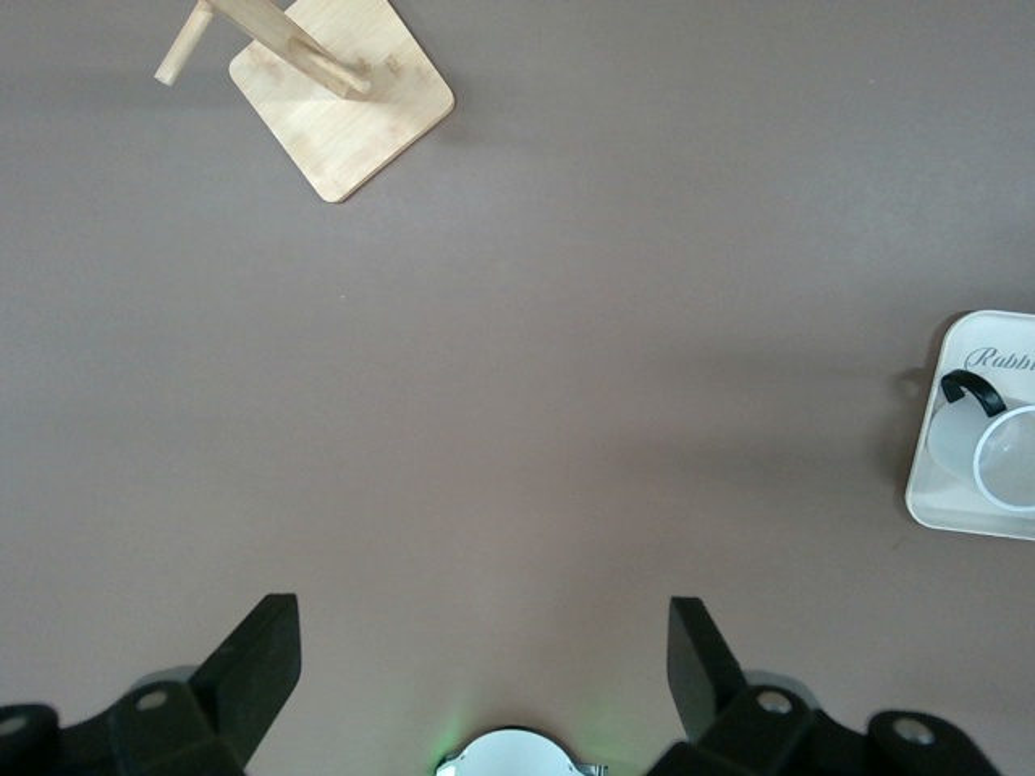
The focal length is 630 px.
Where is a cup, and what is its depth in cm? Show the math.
Position in the image: (979, 440)
Edge pixels: (981, 377), (981, 492)
Size in the image = 492 - 377 = 115 px
Real size ≈ 10.0 cm
Depth = focal length · real size / size in the image = 630 · 10.0 / 115 = 54.8 cm
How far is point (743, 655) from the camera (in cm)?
68.3
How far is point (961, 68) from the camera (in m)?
0.556
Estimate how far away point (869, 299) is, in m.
0.601
